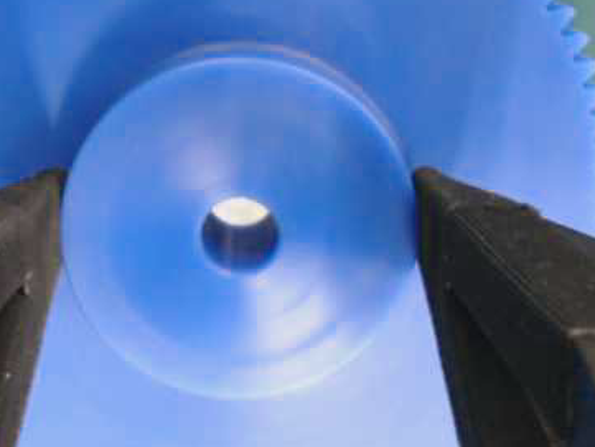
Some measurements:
raised round hub position in the image: (317, 314)
the spot at (27, 210) z distance from camera: 146 millimeters
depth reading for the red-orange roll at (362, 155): Not visible
distance from the spot at (276, 0) to the spot at (17, 131): 48 millimeters
